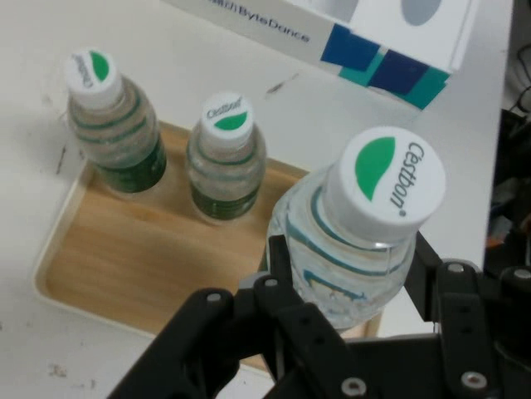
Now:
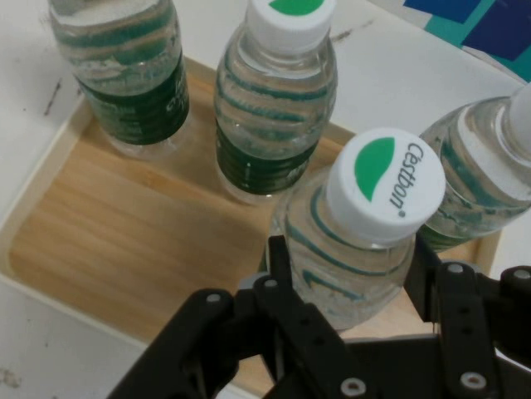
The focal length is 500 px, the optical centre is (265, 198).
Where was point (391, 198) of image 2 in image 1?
moved
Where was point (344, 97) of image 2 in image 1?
[282, 135]
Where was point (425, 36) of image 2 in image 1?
[339, 81]
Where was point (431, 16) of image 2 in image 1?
[341, 67]
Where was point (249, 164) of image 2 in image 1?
[213, 204]
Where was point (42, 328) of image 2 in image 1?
[77, 332]
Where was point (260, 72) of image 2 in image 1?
[212, 156]
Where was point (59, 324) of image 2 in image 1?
[89, 328]
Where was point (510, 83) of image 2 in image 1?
[407, 111]
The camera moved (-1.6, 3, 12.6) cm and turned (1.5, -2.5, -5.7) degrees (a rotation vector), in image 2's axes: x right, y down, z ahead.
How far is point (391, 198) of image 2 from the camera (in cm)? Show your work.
Match in image 1: it moved, so can't triangulate
Depth ~ 13.6 cm
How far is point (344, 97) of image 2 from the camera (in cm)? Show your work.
Match in image 1: (282, 135)
Lens distortion: small
With the camera's turn undone = (282, 135) rotated by (-1.5, 2.5, 5.7) degrees = (309, 151)
Shift in y = 151 - 97 = 54 px
Pixels from centre = 151 - 198 = -47 px
Depth = (focal length * move down - pixels from centre * move ahead) / shift = (500 * 3 - (-47) * 12.6) / 54 = (1500 - (-592.2)) / 54 = 2092.2 / 54 = 38.7 cm
